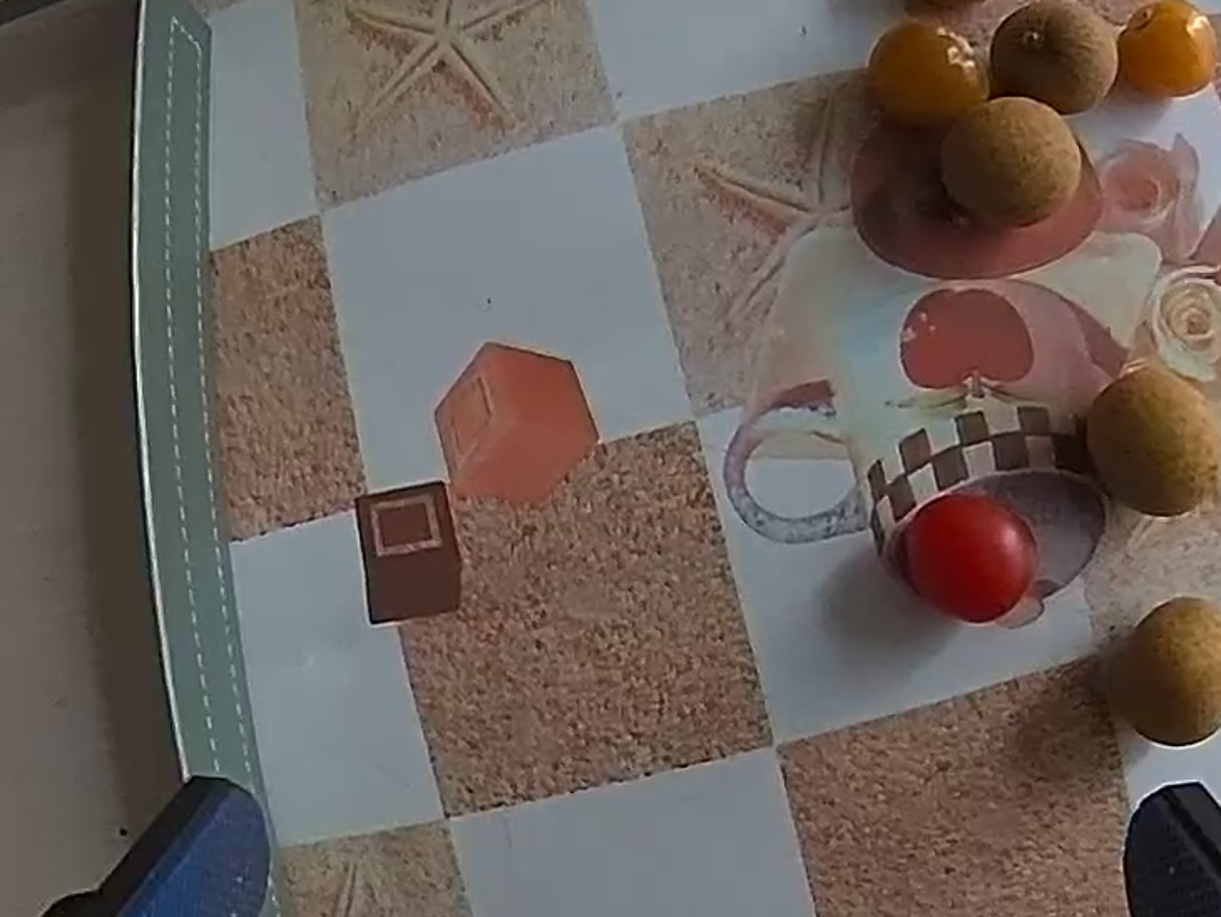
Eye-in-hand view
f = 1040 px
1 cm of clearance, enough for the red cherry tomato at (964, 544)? no
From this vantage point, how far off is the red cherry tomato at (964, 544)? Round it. about 18 cm
